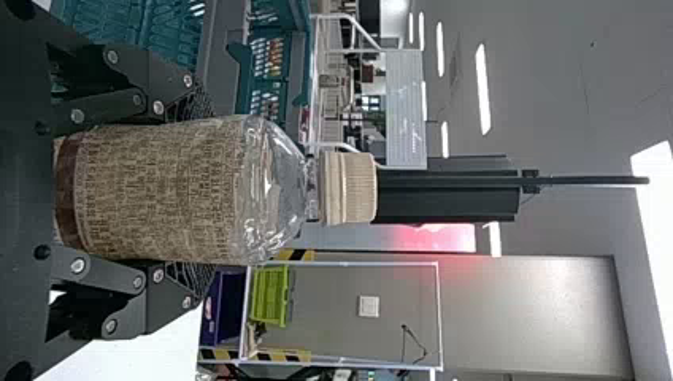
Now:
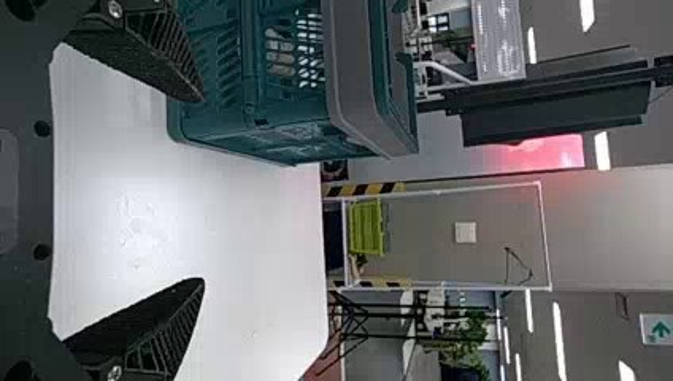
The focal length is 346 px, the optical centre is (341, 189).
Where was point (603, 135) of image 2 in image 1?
[495, 226]
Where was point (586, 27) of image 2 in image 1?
[484, 131]
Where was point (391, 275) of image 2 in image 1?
[289, 348]
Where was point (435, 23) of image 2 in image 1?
[368, 102]
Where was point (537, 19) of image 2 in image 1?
[449, 117]
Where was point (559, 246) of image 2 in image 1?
[451, 326]
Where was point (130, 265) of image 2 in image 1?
out of view
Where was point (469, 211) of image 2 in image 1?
[373, 286]
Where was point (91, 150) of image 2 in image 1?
out of view
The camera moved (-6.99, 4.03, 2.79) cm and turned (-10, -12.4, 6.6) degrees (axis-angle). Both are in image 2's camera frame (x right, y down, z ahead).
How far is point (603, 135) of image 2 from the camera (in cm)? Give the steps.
Match in image 1: (495, 226)
Lens distortion: small
Corrected for the turn = (495, 226) rotated by (10, 12.4, -6.6) degrees = (596, 141)
Disparity in x = 596 - 603 = -7 px, too small to triangulate
Estimated depth ~ 330.8 cm
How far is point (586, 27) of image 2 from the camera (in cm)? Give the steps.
Match in image 1: (484, 131)
Lens distortion: small
Corrected for the turn = (484, 131) rotated by (10, 12.4, -6.6) degrees = (580, 30)
Disparity in x = 580 - 586 = -6 px, too small to triangulate
Estimated depth ~ 392.0 cm
